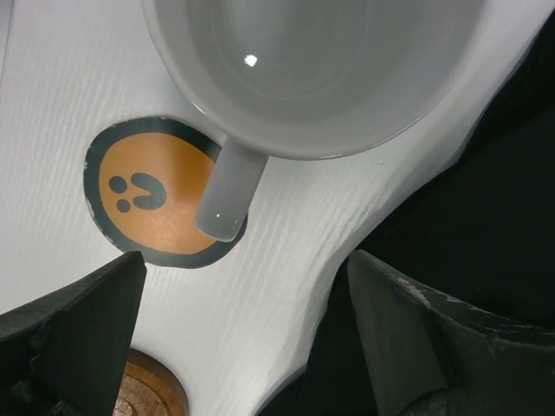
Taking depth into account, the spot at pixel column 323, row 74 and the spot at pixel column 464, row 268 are 0.117 m apart.
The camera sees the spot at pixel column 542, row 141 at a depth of 0.178 m.
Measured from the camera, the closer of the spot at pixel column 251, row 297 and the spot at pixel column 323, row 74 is the spot at pixel column 323, row 74.
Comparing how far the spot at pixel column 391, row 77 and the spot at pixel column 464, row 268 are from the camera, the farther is the spot at pixel column 464, row 268.
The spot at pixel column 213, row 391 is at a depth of 0.249 m.
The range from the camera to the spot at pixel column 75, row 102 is 0.179 m.
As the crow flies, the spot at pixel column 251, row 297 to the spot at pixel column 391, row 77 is 0.148 m.
